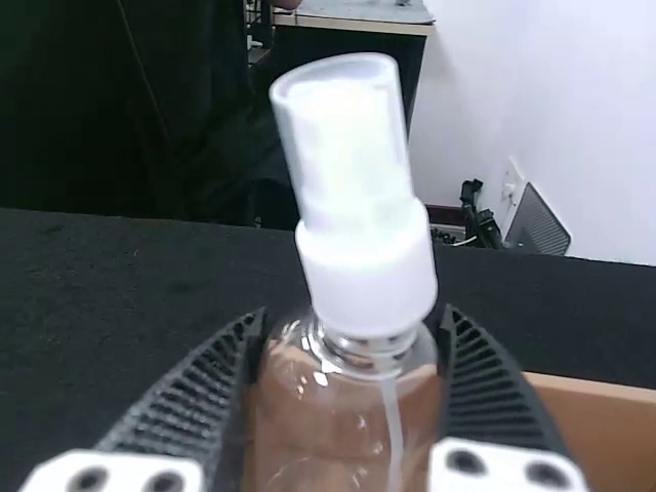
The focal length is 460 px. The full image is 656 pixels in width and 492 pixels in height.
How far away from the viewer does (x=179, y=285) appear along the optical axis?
237 mm

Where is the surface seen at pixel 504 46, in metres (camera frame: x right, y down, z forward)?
(0.487, -0.515, 1.242)

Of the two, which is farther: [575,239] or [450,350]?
[575,239]

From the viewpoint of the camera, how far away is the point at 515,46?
1.234 m

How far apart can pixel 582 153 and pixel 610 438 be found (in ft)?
2.914

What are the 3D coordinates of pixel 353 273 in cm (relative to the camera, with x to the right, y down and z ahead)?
(0.6, 0.7, 9.5)

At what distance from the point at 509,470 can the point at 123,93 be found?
0.525 meters

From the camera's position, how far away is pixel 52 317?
216 millimetres

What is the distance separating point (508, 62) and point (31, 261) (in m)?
1.305

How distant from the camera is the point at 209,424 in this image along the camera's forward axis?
0.295ft

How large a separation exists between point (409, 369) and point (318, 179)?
0.155 ft

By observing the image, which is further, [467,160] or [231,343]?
[467,160]

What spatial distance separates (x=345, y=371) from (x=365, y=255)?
1.05 inches

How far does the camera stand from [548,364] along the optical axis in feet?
0.708

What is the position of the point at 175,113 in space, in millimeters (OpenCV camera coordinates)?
(-171, -149, 548)

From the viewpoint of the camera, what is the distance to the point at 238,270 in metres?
0.250

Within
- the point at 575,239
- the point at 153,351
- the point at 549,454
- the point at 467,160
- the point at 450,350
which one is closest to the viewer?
the point at 549,454

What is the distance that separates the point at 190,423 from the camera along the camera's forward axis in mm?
90

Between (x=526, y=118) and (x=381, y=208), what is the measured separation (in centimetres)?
122.9

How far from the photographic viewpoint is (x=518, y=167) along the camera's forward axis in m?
1.236

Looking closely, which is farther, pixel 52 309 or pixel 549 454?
pixel 52 309

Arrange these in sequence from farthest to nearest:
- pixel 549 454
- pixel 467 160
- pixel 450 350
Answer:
pixel 467 160, pixel 450 350, pixel 549 454

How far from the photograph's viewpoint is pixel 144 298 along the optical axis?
0.228 metres
